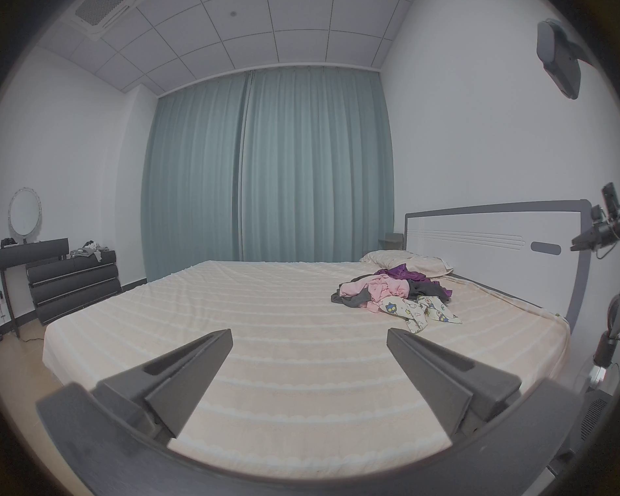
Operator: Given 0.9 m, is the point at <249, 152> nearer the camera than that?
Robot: No.
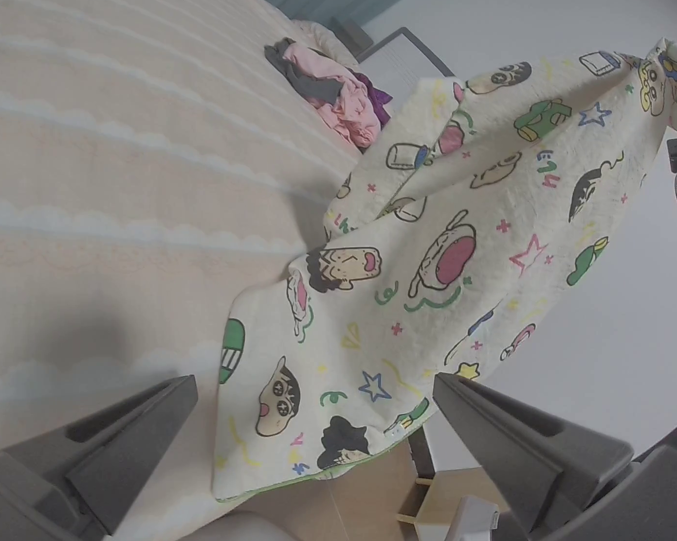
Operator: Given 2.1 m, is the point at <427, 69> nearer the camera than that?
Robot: Yes.
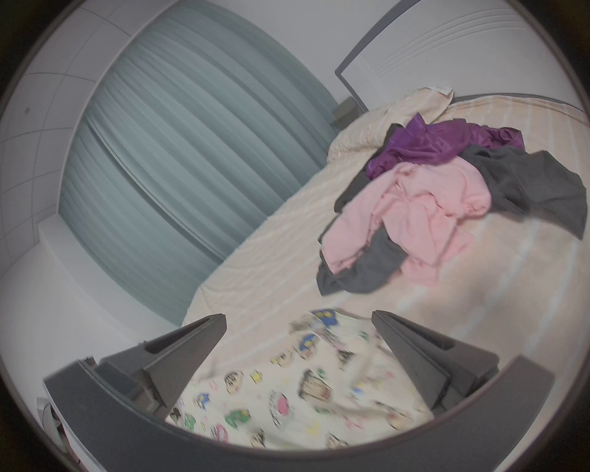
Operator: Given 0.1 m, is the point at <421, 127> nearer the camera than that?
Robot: No.
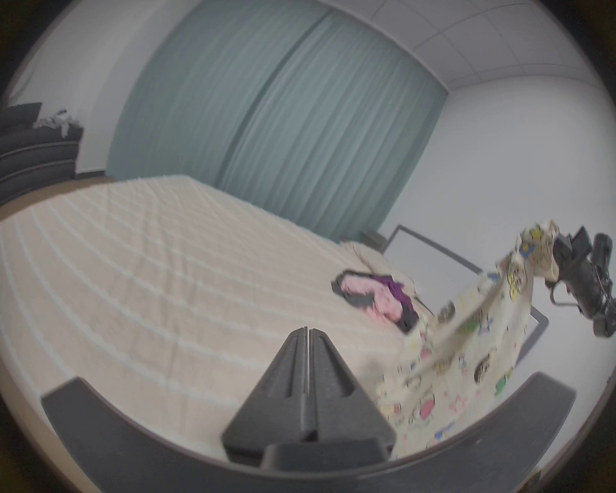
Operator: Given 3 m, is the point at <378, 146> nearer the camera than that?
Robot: Yes.
